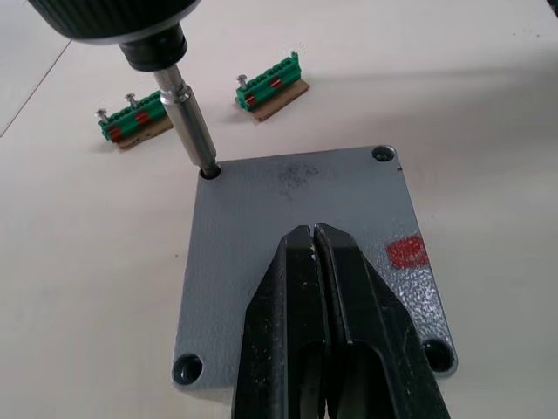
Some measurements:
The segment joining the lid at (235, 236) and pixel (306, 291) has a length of 0.043 m.
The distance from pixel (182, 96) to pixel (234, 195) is 0.036 m.
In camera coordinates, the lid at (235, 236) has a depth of 0.107 m.
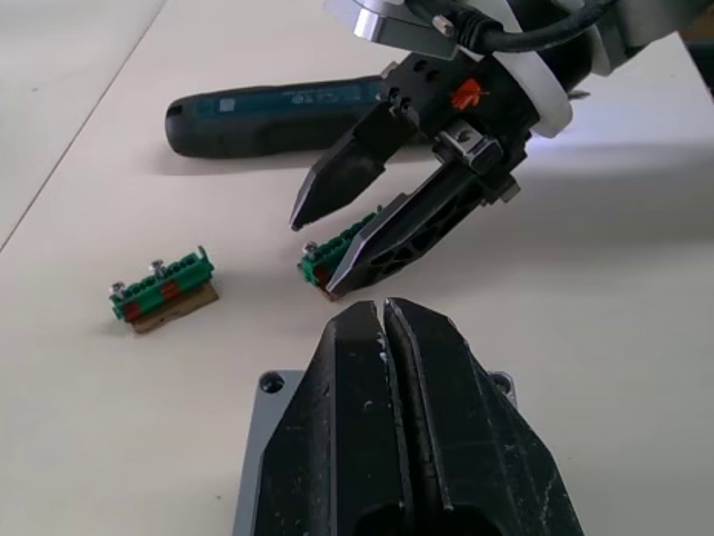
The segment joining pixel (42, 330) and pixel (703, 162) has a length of 0.353 m.
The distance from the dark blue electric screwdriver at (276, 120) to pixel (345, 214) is 0.069 m.
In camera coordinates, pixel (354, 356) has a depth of 0.074 m.
